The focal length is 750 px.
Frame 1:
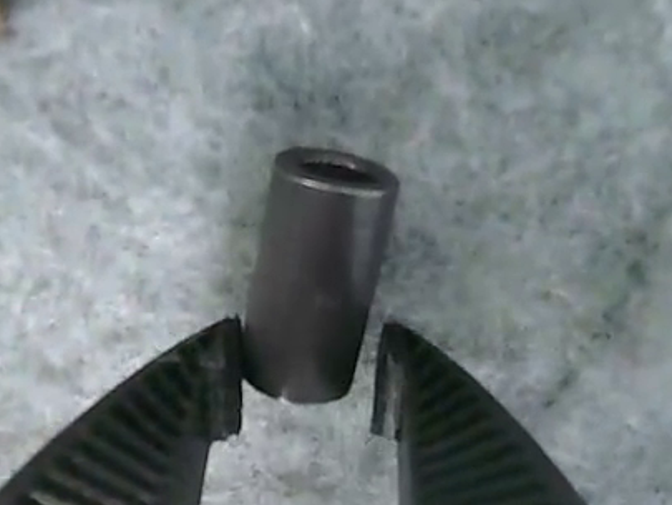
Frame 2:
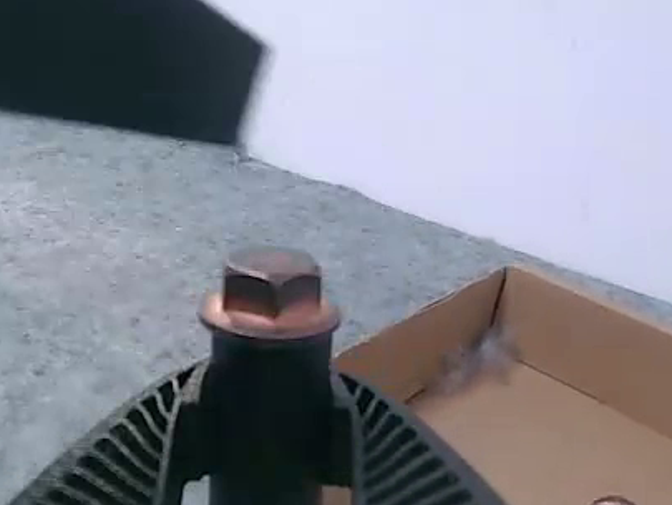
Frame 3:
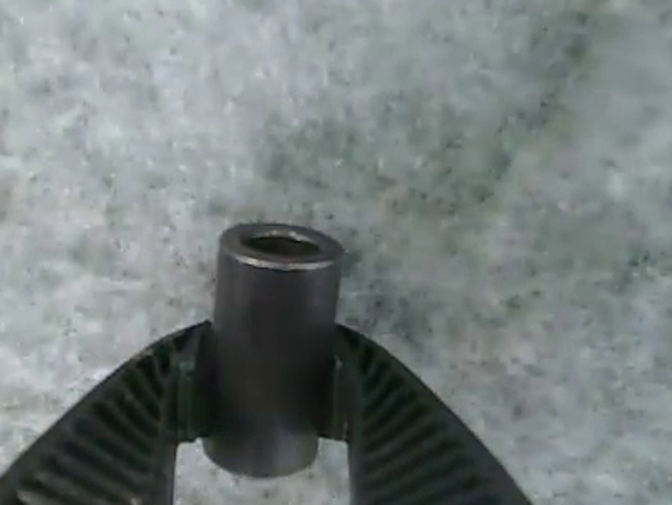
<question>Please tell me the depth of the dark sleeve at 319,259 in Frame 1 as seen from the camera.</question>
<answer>approximately 10.2 cm</answer>
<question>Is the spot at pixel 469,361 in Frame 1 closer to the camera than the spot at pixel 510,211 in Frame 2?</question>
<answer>yep</answer>
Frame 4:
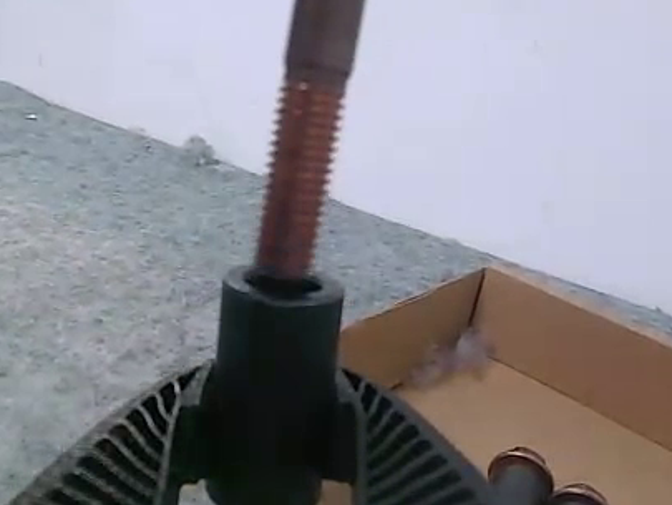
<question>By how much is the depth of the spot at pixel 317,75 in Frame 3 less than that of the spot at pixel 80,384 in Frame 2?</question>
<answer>16.2 cm</answer>
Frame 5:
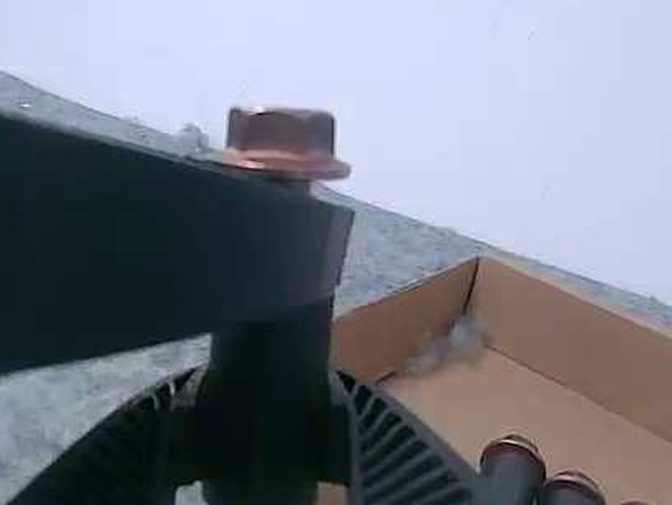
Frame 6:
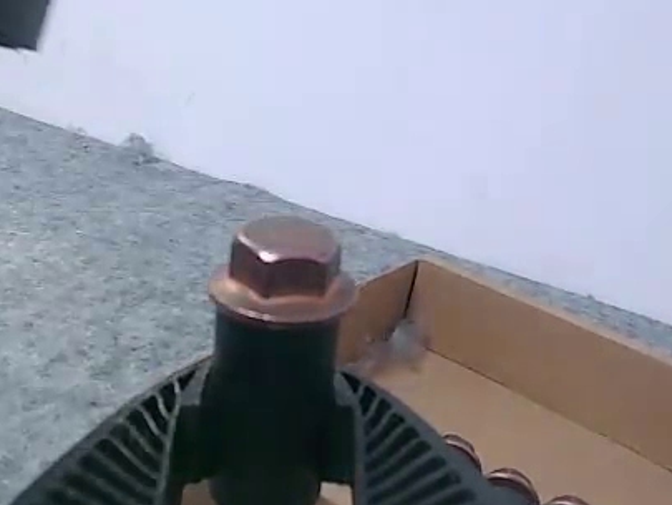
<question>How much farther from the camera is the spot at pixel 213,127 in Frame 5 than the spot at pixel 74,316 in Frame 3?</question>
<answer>42.2 cm</answer>
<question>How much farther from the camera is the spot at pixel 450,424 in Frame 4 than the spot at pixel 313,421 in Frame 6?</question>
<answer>17.7 cm</answer>
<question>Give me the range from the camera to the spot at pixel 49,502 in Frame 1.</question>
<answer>approximately 8.7 cm</answer>
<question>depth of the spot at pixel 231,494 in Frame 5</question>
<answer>approximately 12.0 cm</answer>
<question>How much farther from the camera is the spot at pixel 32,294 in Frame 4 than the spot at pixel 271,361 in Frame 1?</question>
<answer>22.6 cm</answer>
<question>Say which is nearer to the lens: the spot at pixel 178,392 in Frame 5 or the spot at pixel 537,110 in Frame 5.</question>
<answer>the spot at pixel 178,392 in Frame 5</answer>
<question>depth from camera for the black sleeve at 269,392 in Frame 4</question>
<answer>approximately 10.8 cm</answer>
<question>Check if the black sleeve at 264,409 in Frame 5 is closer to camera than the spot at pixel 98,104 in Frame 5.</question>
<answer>yep</answer>
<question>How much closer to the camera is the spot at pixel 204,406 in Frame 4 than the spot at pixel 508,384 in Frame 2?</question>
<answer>20.5 cm</answer>
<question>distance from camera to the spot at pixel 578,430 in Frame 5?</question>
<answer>approximately 29.5 cm</answer>
